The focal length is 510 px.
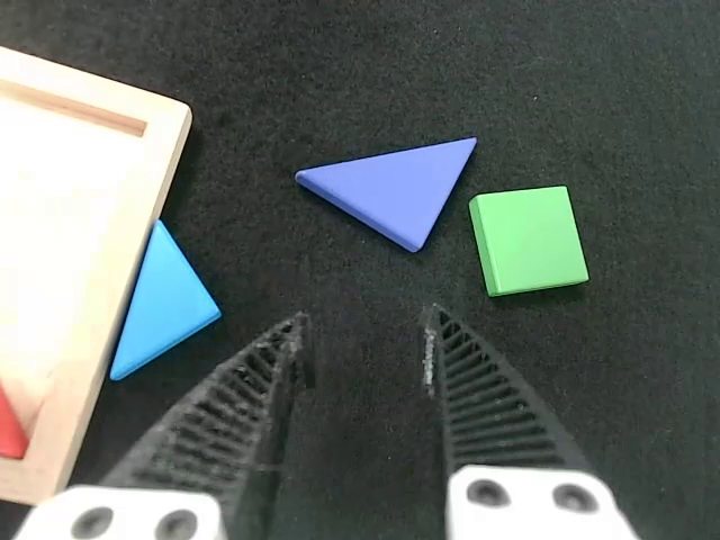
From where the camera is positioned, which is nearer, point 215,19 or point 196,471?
point 196,471

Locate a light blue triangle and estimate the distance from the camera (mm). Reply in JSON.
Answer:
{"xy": [158, 299], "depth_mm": 149}

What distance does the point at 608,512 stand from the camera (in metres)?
0.07

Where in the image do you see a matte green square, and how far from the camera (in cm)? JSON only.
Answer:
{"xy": [527, 240], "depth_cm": 17.6}

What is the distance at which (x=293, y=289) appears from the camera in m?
0.17

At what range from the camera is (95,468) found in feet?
0.47

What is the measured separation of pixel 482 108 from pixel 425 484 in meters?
0.14

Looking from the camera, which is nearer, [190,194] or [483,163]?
[190,194]

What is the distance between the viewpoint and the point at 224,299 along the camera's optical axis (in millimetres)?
160

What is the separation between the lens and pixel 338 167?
0.558 feet

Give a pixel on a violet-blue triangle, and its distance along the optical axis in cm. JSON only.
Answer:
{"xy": [394, 190], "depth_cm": 17.2}

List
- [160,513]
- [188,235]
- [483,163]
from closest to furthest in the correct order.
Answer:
[160,513], [188,235], [483,163]

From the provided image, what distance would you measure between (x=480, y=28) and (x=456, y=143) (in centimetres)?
5.9

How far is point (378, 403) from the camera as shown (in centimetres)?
16.2

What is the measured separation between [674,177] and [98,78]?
0.706 ft

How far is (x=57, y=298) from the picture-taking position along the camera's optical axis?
14.8 centimetres

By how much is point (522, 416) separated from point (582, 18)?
0.623 feet

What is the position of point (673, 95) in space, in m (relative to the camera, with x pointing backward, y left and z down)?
(-0.217, -0.135, -0.071)

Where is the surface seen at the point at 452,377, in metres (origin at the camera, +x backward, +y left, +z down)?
(-0.108, -0.021, 0.024)

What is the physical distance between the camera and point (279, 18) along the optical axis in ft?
0.62
